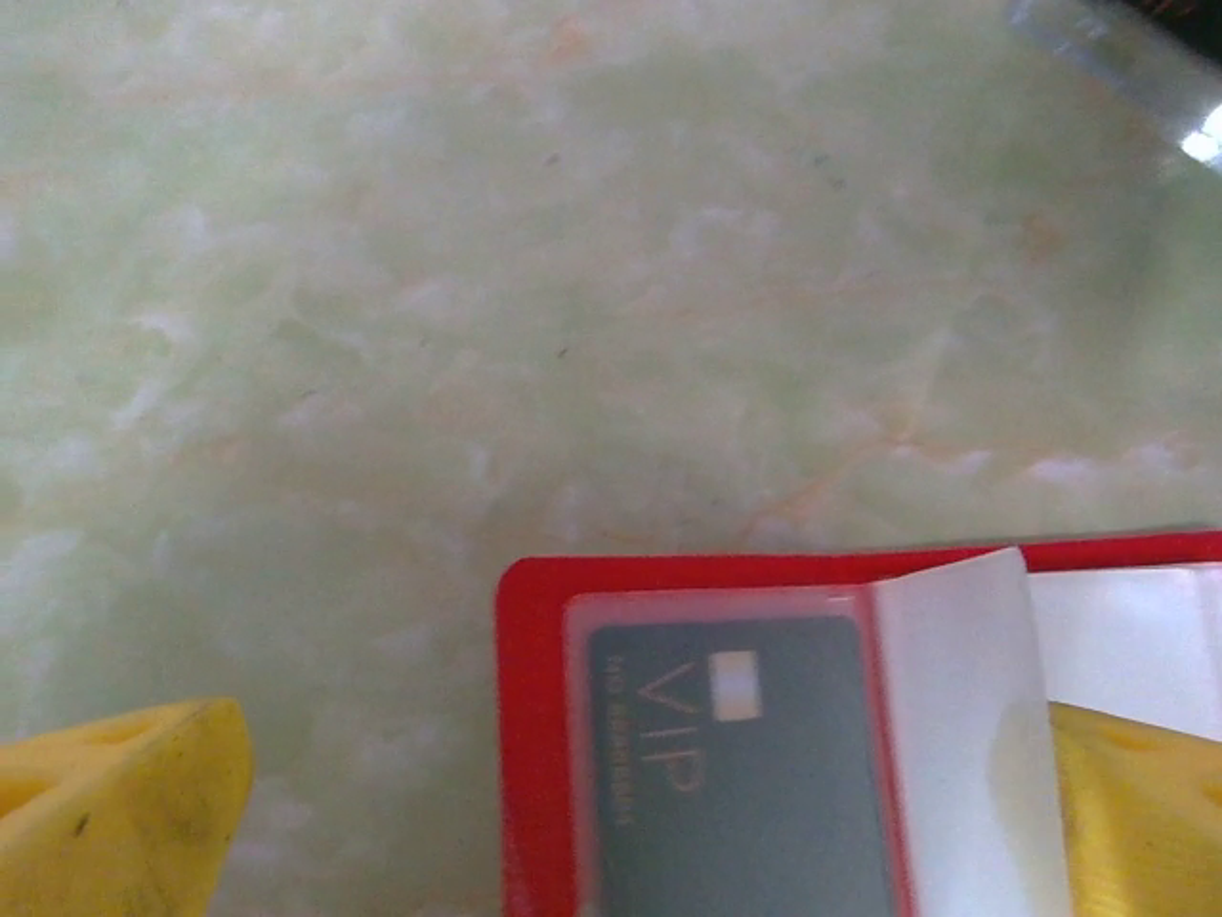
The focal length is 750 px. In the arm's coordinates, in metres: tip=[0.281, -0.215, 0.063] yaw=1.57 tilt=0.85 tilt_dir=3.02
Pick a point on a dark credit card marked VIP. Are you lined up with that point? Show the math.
Dark credit card marked VIP: pixel (755, 765)
Spot straight below the gripper: (596, 697)
Gap right in the picture ~ 0.026 m
Gap up in the picture ~ -0.010 m
Picture right, in the arm's axes = (cos(yaw), sin(yaw)) = (cos(1.57), sin(1.57)) = (0.001, 1.000)
Picture up, in the arm's axes = (-sin(yaw), cos(yaw)) = (-1.000, 0.001)
Move = gap right * picture right + gap up * picture up = 0.026 * (0.001, 1.000) + (-0.010) * (-1.000, 0.001) = (0.010, 0.026) m
Target = tip + move = (0.281, -0.215) + (0.010, 0.026) = (0.291, -0.189) m
Length of the move = sqrt(0.010**2 + 0.026**2) = 0.028 m
Lined up (within 0.02 m)? 0.028 >= 0.02, so no
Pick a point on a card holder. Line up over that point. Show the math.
Card holder: pixel (535, 728)
Spot straight below the gripper: (596, 697)
Gap right in the picture ~ -0.010 m
Gap up in the picture ~ -0.005 m
Picture right, in the arm's axes = (cos(yaw), sin(yaw)) = (cos(1.57), sin(1.57)) = (0.001, 1.000)
Picture up, in the arm's axes = (-sin(yaw), cos(yaw)) = (-1.000, 0.001)
Move = gap right * picture right + gap up * picture up = -0.010 * (0.001, 1.000) + (-0.005) * (-1.000, 0.001) = (0.005, -0.010) m
Target = tip + move = (0.281, -0.215) + (0.005, -0.010) = (0.286, -0.225) m
Length of the move = sqrt(0.005**2 + (-0.010)**2) = 0.011 m
Lined up already (within 0.02 m)? 0.011 < 0.02, so yes
